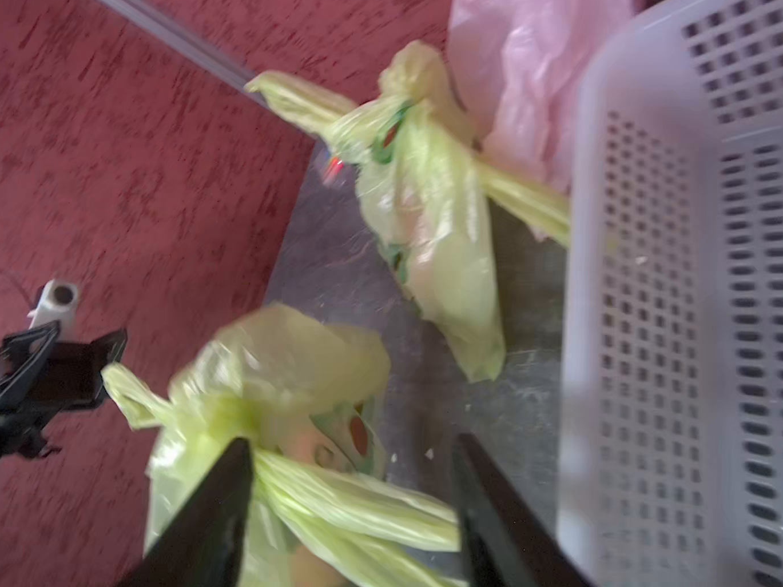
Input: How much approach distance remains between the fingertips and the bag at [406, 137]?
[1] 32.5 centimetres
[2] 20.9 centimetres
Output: 2
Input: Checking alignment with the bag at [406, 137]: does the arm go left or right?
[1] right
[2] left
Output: 1
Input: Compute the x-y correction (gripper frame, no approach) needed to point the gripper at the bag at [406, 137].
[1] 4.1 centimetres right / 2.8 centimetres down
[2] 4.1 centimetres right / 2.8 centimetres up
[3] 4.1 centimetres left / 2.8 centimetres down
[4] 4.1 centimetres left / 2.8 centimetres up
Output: 2
